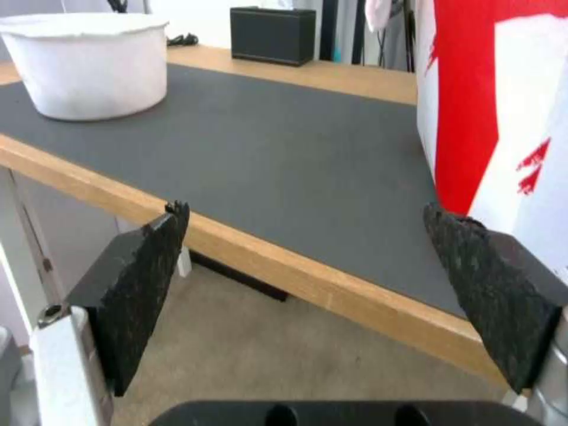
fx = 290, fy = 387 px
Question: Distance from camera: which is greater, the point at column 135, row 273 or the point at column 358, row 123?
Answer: The point at column 358, row 123.

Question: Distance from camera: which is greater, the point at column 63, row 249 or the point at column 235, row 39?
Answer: The point at column 63, row 249.

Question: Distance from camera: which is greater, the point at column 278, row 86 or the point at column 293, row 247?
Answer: The point at column 278, row 86.

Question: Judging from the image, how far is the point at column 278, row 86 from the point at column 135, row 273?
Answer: 22.4 inches.

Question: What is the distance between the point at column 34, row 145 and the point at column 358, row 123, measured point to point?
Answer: 18.9 inches.

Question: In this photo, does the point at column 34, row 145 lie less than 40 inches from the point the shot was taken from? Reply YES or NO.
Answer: YES.

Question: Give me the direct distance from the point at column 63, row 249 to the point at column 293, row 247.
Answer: 45.7 inches.

